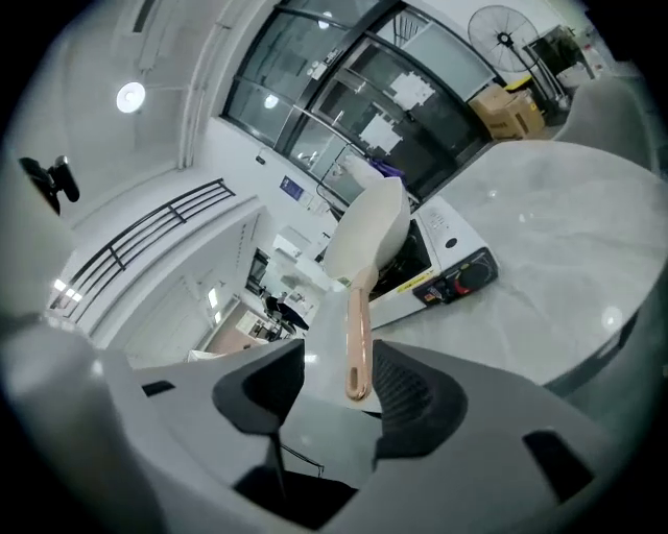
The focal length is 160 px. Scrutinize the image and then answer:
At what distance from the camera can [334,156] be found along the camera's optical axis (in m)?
2.435

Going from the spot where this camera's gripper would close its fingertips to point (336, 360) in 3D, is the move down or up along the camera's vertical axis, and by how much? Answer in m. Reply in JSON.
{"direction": "down", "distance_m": 0.231}

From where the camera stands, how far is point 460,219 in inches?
9.82

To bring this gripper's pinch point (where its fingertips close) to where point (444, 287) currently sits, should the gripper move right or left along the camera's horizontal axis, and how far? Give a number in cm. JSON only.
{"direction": "right", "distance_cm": 17.6}

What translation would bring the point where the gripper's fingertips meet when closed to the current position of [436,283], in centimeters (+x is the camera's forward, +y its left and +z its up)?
(12.1, -16.2, 2.6)

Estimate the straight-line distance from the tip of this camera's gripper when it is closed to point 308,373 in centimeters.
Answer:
53.1

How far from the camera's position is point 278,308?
3624 mm

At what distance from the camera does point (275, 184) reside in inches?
106.38

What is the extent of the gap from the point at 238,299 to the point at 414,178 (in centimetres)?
710.3

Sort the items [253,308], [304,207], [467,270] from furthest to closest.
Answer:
[253,308] > [304,207] > [467,270]

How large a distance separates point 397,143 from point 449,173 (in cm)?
95.9

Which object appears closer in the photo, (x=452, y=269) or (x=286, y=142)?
(x=452, y=269)

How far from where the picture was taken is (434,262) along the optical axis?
0.247 metres

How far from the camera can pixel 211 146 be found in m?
2.401

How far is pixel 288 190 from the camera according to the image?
2.719 m

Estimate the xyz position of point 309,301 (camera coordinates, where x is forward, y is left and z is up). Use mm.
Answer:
(4262, 828, -989)

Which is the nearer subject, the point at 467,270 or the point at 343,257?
the point at 467,270

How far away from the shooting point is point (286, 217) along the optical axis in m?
3.152

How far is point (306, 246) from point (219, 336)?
514.0 centimetres

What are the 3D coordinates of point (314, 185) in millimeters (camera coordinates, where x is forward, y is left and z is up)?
(2617, 441, 1453)

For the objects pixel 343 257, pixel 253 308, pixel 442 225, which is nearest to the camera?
pixel 442 225

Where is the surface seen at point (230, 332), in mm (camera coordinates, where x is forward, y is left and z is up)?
(5117, 4215, -2547)

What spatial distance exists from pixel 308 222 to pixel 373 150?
1.760m

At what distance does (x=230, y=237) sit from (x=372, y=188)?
3.878 meters

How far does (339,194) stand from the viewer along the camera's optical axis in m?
2.814

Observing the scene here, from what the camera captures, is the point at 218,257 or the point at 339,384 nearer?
the point at 339,384

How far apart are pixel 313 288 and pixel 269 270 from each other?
4.049 feet
